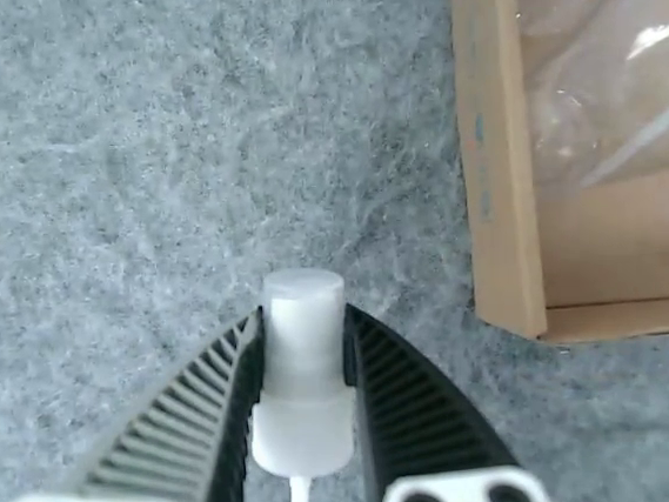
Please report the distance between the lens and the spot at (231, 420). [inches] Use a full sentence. The spot at (231, 420) appears at a camera distance of 3.7 in.
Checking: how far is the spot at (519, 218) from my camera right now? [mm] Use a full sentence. Looking through the camera, the spot at (519, 218) is about 132 mm away.
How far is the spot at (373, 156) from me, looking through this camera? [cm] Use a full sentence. The z-distance from the camera to the spot at (373, 156) is 18.1 cm.
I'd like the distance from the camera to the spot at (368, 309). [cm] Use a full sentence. Looking through the camera, the spot at (368, 309) is about 17.9 cm away.
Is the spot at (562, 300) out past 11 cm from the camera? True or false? True
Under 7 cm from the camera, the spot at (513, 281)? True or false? False
